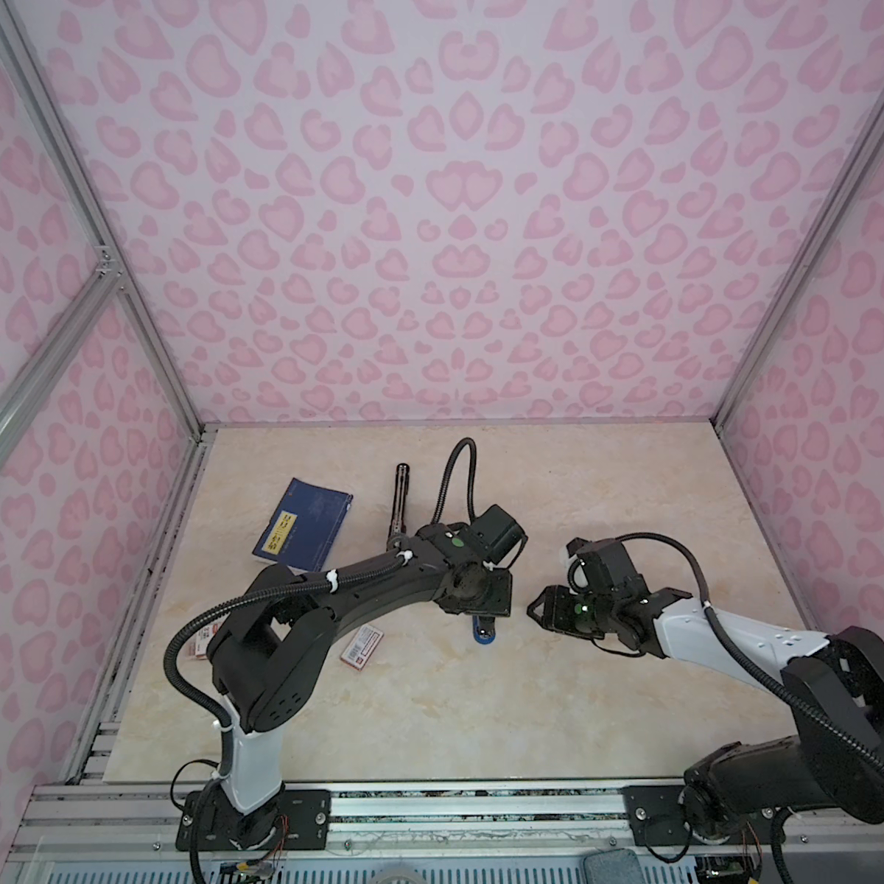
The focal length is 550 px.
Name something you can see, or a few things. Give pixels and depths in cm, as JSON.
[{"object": "aluminium front rail frame", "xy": [460, 829], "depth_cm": 74.3}]
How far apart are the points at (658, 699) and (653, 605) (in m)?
0.287
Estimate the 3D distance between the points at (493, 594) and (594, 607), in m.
0.142
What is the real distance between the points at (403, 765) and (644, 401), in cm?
89.2
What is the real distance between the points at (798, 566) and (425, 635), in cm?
71.9
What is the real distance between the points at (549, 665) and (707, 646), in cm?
34.8
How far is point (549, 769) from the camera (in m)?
0.794
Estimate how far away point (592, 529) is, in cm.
106.4
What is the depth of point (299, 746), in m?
0.818
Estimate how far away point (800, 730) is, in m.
0.472
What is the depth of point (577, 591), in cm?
80.9
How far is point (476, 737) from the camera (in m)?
0.821
